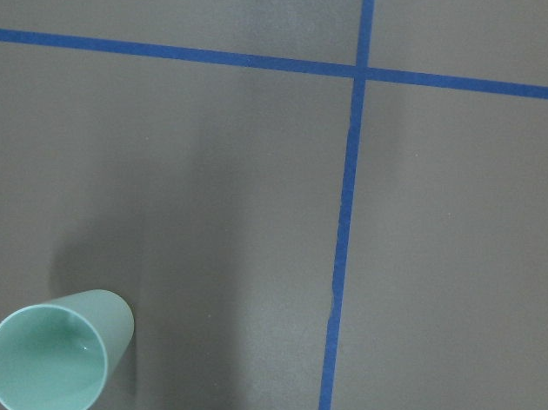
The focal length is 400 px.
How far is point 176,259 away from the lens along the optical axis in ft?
1.097

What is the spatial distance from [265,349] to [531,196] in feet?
0.844

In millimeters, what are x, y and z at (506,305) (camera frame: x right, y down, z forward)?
(196, 85, 337)

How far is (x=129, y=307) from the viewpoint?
329 millimetres

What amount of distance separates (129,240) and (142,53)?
155 mm

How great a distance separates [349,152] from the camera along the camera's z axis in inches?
13.12

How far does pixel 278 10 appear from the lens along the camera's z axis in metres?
0.329

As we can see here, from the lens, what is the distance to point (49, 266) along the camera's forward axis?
0.334m

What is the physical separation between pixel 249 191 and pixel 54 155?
16.4 centimetres

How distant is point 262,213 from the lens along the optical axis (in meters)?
0.334

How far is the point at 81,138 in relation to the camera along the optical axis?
0.332 meters

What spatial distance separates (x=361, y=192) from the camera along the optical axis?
0.334 meters

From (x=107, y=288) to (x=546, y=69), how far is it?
1.342ft

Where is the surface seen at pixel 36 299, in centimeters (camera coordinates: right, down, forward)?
(-19.8, 7.9, 33.5)

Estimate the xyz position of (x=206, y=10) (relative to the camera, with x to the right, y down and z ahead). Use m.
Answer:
(-0.055, -0.160, 0.329)

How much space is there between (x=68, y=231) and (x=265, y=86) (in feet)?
0.668

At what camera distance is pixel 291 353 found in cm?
33.7

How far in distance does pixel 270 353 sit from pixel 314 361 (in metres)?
0.037
